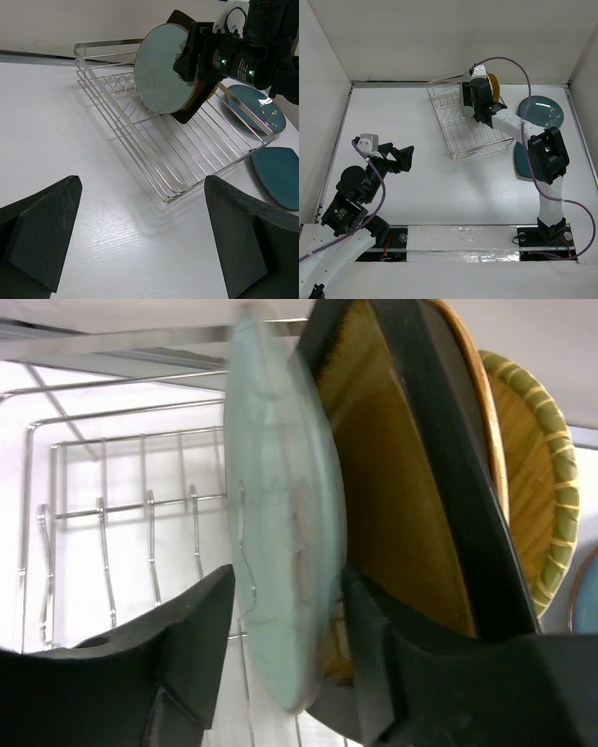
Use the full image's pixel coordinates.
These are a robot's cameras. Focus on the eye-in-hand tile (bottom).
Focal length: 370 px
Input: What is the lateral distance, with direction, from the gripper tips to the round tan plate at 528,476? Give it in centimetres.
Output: right: 11.0cm
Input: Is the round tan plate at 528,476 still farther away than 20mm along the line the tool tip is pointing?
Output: yes
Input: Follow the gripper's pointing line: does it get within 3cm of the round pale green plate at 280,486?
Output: yes
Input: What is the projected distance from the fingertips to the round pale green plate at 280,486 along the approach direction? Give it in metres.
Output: roughly 0.032m
